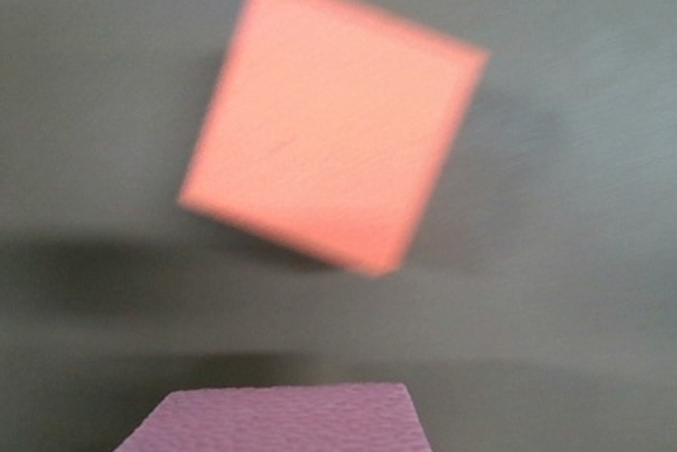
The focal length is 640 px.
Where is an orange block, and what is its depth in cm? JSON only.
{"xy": [338, 108], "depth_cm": 16.1}
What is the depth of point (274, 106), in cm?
16.3
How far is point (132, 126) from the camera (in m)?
0.226
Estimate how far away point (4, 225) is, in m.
0.235
